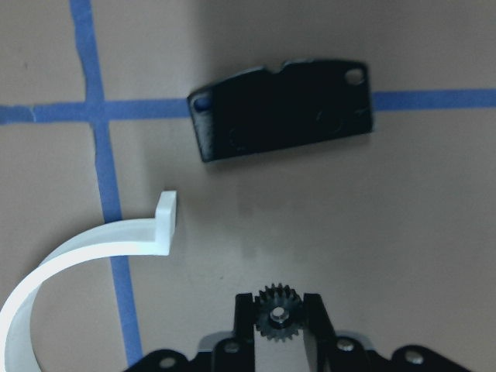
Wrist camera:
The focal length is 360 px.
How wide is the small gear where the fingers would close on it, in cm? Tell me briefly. The physical width of the small gear comes out to 2 centimetres.
